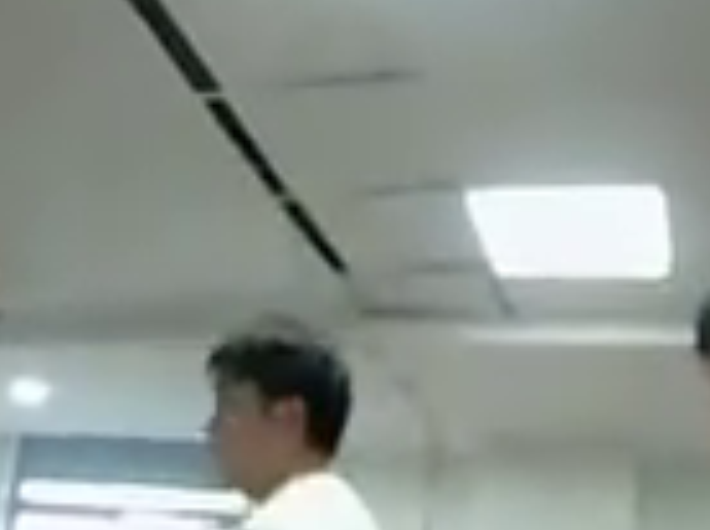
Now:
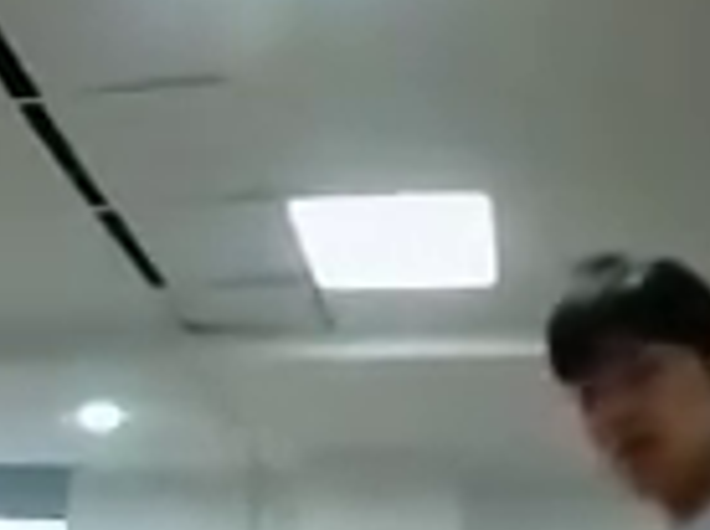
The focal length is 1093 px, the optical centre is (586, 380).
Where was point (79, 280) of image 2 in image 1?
[262, 265]
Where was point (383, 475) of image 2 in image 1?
[557, 457]
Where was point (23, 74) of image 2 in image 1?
[204, 69]
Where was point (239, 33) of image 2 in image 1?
[414, 34]
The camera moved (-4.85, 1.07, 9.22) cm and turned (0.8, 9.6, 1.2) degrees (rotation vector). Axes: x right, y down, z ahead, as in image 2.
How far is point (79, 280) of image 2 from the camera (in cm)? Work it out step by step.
Same point in image 1: (262, 265)
Lens distortion: too large to triangulate
Depth: about 344.2 cm
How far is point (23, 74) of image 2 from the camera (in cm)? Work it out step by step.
Same point in image 1: (204, 69)
Lens distortion: too large to triangulate
Depth: about 231.8 cm
